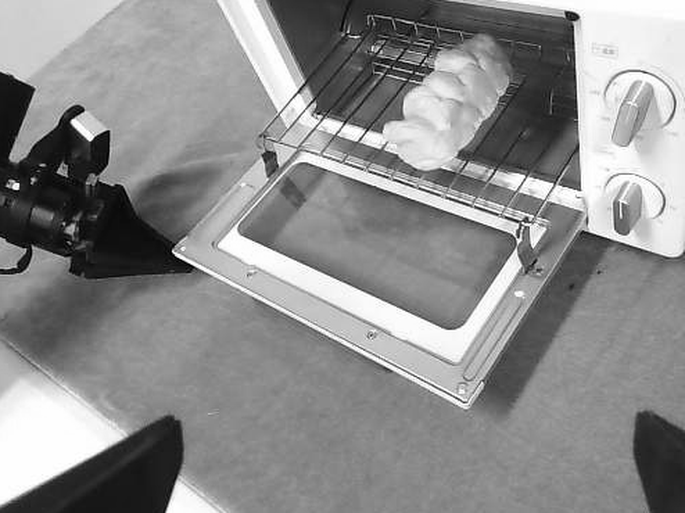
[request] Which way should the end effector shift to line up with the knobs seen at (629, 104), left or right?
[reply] right
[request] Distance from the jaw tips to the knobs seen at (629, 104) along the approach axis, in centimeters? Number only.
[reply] 22.2
